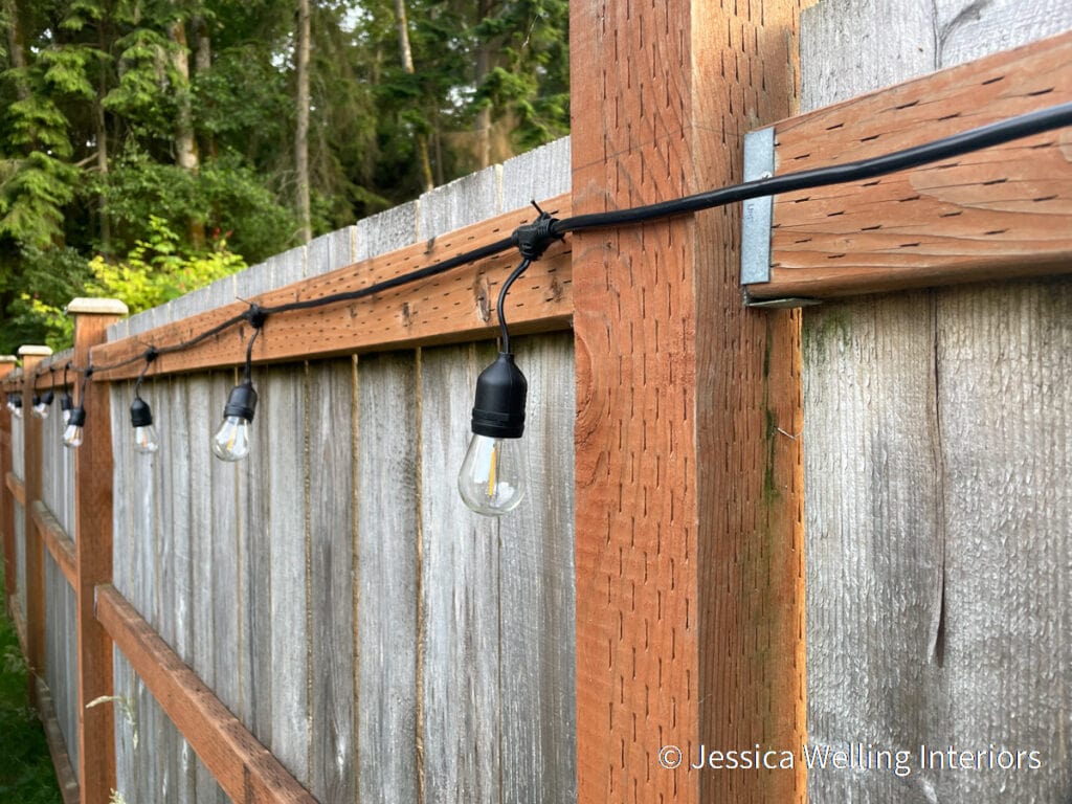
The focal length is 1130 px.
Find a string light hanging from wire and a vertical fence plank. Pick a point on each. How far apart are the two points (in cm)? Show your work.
String light hanging from wire: pixel (239, 405), depth ≈ 184.5 cm
Vertical fence plank: pixel (287, 568), depth ≈ 200.8 cm
Gap across the image ≈ 29.4 cm
Depth gap = 200.8 - 184.5 = 16.3 cm
Total distance = √(gap across the image² + depth gap²) = √(29.4² + 16.3²) = 33.6 cm
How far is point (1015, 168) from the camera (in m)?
0.984
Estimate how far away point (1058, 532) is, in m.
1.018
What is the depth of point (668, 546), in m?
1.133
